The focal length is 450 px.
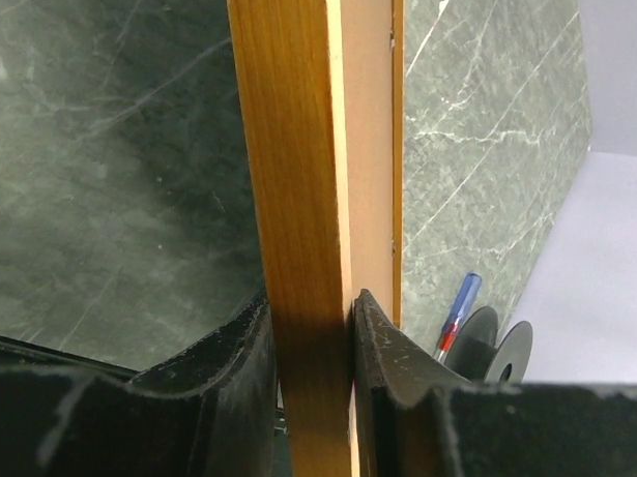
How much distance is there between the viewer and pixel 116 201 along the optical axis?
10.58 inches

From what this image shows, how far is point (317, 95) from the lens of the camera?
94 mm

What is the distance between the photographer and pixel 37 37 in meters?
0.222

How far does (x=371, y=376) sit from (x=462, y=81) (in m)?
0.490

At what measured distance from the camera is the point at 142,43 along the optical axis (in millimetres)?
255

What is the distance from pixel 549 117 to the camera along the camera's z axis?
714 mm

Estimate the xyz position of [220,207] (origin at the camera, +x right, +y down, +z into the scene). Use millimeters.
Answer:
(-69, -22, 320)

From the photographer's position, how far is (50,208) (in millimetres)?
246

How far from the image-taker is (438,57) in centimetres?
45.3

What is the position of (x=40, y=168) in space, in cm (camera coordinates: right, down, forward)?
(-14.4, -3.7, 23.8)

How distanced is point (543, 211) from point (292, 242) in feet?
2.698

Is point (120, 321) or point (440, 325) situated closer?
point (120, 321)

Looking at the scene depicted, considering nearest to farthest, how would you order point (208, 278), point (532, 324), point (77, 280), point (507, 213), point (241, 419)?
point (241, 419), point (77, 280), point (208, 278), point (507, 213), point (532, 324)

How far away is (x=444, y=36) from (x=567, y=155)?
1.693ft

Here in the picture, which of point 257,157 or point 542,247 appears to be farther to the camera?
point 542,247

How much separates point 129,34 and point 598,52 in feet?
2.575

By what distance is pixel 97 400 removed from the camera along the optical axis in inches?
1.53

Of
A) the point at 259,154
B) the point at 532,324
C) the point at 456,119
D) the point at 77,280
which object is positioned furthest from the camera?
the point at 532,324

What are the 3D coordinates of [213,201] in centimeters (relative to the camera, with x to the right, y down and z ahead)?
(-7.2, -2.6, 31.5)

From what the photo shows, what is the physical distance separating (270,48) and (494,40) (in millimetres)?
525

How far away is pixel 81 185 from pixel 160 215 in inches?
1.98

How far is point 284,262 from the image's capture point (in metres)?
0.113
